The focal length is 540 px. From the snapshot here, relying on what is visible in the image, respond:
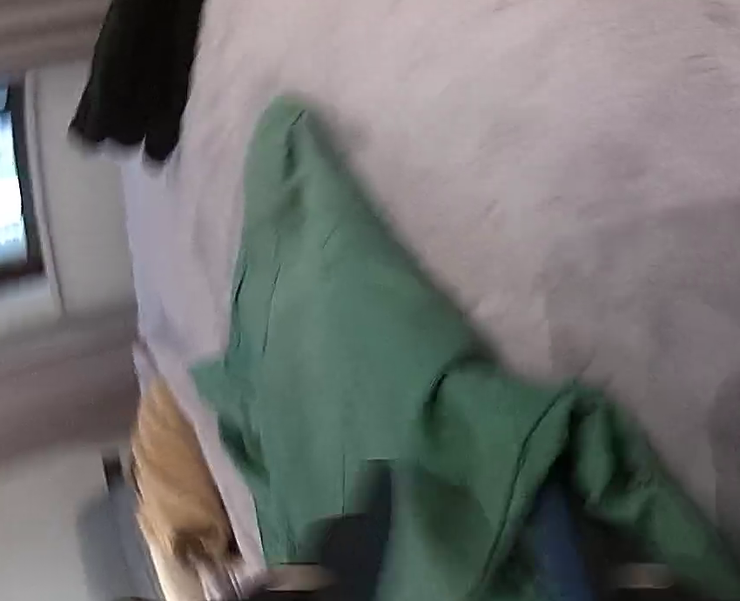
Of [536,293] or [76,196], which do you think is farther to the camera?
[76,196]

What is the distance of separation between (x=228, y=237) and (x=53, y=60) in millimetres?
1466

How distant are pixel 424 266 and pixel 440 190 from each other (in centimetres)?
2.3

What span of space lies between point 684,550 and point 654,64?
0.084 m

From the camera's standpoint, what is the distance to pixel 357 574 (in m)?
0.079

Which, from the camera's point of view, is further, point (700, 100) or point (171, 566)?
point (171, 566)

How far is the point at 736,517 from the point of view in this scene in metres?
0.074

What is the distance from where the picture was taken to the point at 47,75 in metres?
1.463

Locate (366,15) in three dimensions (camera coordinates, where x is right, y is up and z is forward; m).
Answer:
(-0.004, 0.080, 0.136)

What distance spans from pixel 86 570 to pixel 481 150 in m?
2.005

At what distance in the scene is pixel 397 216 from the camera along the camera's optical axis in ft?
0.486

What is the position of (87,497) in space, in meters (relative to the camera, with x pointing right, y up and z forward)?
(-1.124, -0.716, 1.777)

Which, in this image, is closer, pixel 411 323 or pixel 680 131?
pixel 680 131

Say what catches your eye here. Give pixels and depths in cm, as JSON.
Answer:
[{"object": "green shirt", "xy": [349, 314], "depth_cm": 16.4}]

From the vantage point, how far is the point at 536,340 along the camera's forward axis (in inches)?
4.33

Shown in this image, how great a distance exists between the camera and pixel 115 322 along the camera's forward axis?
197.4 centimetres

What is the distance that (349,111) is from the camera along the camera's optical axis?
6.25 inches

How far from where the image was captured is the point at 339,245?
0.166 m
